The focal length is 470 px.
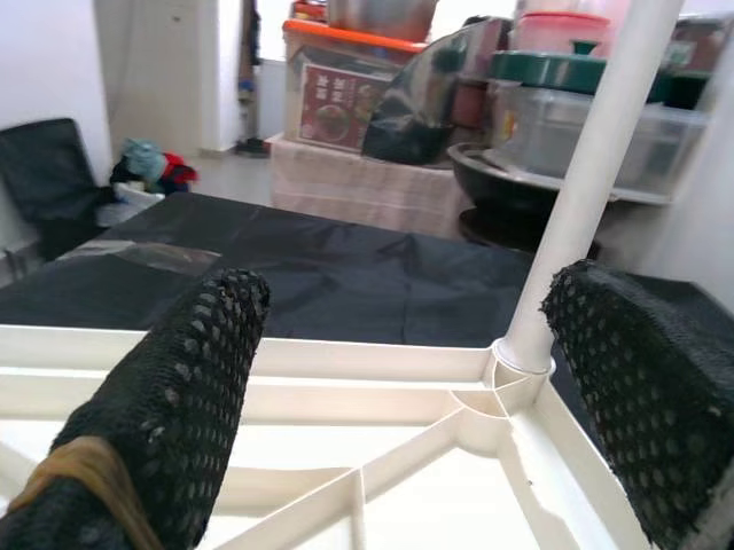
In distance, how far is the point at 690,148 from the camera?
770mm

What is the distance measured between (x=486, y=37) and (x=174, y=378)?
48.20 inches

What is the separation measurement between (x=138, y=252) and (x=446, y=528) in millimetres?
440

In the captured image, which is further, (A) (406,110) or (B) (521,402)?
(A) (406,110)

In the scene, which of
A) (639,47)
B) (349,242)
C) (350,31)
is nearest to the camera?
(639,47)

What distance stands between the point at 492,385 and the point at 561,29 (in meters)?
1.078

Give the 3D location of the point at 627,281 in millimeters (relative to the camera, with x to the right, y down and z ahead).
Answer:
(47, 2, 86)

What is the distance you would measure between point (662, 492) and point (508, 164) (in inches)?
33.68

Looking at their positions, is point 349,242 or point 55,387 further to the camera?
point 349,242

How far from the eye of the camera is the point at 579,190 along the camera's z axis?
329mm

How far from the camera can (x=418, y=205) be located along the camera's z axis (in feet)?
3.852

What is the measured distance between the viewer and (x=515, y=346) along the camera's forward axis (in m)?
0.381

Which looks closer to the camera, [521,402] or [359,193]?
[521,402]

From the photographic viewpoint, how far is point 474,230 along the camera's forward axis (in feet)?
2.885

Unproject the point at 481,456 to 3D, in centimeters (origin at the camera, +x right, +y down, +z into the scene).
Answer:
(7.8, 13.1, 32.8)

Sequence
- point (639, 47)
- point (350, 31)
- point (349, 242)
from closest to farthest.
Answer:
point (639, 47) → point (349, 242) → point (350, 31)

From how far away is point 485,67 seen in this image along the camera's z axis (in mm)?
1132

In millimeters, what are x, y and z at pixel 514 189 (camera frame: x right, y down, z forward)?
(256, -144, 831)

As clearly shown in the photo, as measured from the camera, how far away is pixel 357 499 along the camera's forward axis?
264 mm

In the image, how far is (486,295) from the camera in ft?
1.842

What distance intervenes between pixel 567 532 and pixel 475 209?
2.473ft

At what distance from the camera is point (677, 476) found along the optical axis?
0.066 metres

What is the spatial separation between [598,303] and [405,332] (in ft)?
1.242
